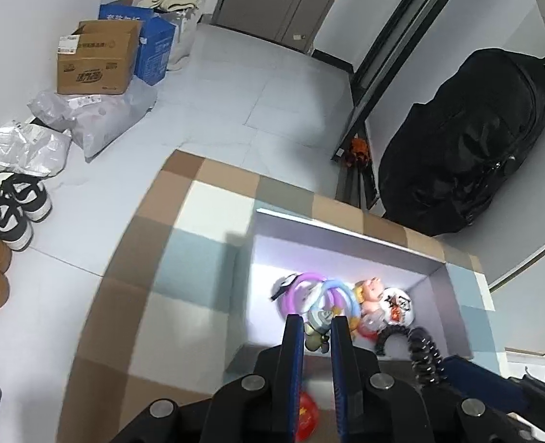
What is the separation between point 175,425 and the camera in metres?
0.061

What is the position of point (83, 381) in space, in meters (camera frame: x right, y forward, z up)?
(-0.129, 0.144, -0.098)

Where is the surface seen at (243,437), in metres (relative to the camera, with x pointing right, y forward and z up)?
(-0.009, 0.057, -0.051)

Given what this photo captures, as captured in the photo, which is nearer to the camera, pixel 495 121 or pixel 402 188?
pixel 495 121

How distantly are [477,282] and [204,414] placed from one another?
16.08 inches

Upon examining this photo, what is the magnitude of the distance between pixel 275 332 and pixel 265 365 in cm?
12.9

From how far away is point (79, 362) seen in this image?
15.1 cm

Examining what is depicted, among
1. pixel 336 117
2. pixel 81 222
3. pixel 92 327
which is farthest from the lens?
pixel 336 117

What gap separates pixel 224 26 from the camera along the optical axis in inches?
82.11

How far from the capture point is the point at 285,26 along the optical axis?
2.037 metres

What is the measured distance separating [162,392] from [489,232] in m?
0.598

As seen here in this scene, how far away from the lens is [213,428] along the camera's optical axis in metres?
0.058

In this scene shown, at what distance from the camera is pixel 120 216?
2.397 ft

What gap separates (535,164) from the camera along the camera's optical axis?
0.383 m

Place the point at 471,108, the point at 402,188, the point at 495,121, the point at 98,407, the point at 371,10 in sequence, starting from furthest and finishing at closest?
the point at 371,10
the point at 402,188
the point at 471,108
the point at 495,121
the point at 98,407

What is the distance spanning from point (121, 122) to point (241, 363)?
959mm

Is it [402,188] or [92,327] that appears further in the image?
[402,188]

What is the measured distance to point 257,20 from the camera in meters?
2.027

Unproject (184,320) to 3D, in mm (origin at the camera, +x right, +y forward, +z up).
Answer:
(-65, 199, -69)

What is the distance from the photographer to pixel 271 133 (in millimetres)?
1203

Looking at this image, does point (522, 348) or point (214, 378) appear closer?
point (214, 378)

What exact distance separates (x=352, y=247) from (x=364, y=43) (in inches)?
95.38

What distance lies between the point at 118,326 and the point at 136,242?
0.234 feet
